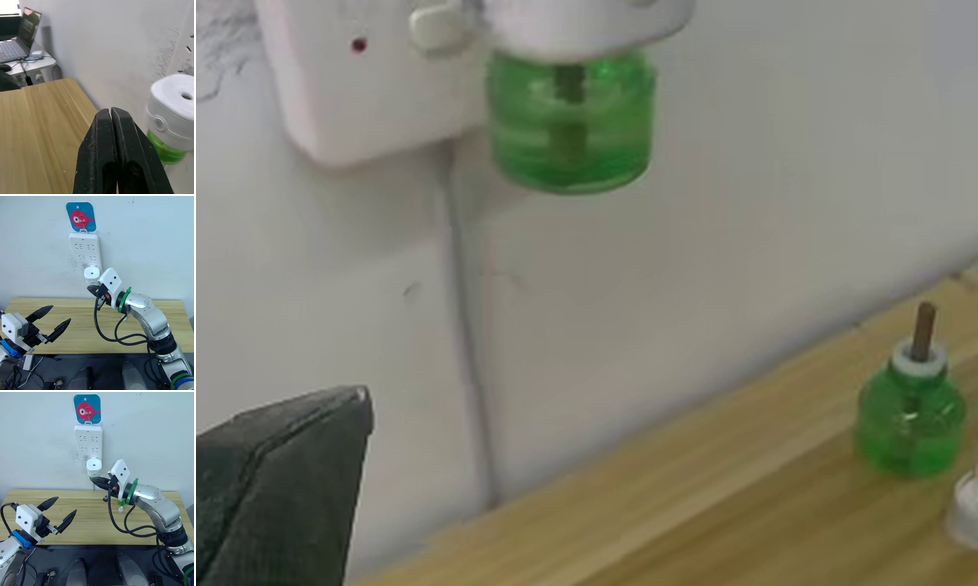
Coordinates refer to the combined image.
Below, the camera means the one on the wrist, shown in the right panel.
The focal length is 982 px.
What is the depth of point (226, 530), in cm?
6.8
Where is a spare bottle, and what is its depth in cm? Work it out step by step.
Location: (912, 412)
Endpoints: (909, 338), (909, 477)
Size in pixels = 477 - 338 = 139 px
Real size ≈ 5.9 cm
Distance from the camera = focal length * real size / size in pixels = 982 * 5.9 / 139 = 41.7 cm
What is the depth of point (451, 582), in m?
0.389
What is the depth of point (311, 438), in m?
0.085
